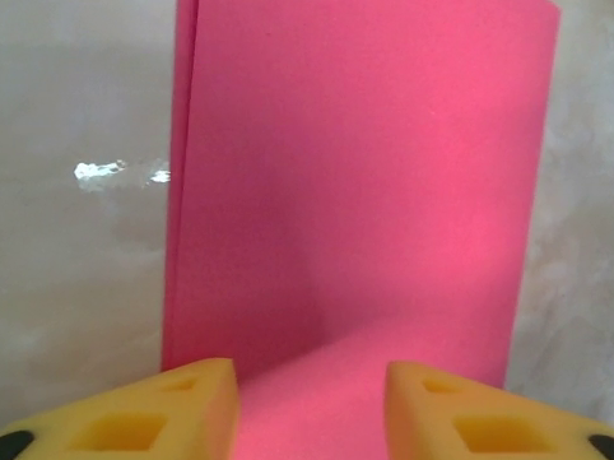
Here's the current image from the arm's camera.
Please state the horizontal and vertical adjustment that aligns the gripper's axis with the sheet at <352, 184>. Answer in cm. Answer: right: 0.9 cm, then up: 3.0 cm
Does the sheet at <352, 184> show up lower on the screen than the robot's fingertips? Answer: no
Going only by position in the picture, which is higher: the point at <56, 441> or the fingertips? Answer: the fingertips
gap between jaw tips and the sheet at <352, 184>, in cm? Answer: approx. 3.9 cm
